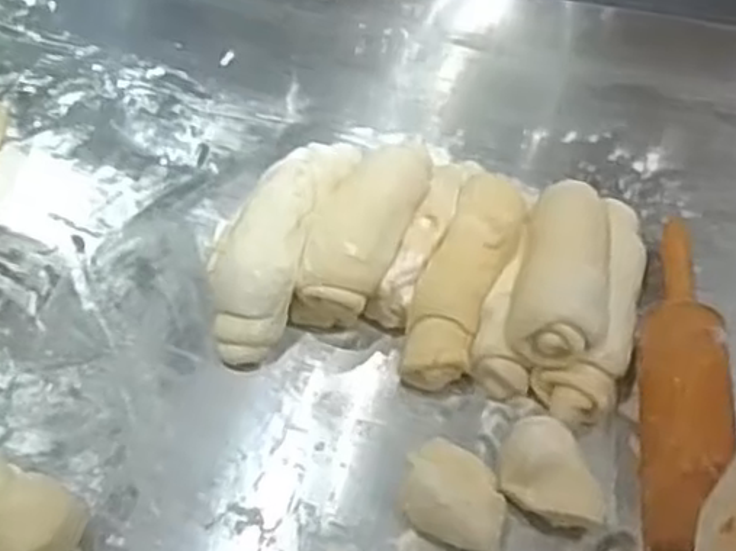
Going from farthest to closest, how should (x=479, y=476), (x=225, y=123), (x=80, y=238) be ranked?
(x=225, y=123)
(x=80, y=238)
(x=479, y=476)

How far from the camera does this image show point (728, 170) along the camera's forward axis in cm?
74.8

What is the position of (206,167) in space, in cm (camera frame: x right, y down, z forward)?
(-13.0, -8.7, 75.7)

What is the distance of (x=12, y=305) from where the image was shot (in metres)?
0.674

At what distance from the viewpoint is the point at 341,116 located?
0.795 meters

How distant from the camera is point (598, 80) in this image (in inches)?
31.52

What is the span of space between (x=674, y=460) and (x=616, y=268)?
0.146 meters

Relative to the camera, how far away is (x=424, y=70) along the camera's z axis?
2.698ft

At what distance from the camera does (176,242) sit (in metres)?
0.709

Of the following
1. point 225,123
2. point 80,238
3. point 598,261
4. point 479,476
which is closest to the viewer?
point 479,476

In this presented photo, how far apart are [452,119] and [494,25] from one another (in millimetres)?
116

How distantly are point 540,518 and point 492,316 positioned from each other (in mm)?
133

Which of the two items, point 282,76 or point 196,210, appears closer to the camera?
point 196,210

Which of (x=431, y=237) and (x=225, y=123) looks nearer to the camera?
(x=431, y=237)

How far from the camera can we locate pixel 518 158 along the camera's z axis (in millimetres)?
764

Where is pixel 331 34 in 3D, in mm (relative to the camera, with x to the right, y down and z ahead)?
(-34, -224, 869)

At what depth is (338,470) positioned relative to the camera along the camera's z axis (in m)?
0.594

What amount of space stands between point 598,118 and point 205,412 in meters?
0.403

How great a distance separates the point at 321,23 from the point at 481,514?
20.14 inches

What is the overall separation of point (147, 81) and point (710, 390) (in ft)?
1.740

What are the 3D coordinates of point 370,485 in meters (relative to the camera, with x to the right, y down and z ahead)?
(0.002, 0.130, 0.589)

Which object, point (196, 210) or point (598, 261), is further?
point (196, 210)

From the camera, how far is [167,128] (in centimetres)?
78.6
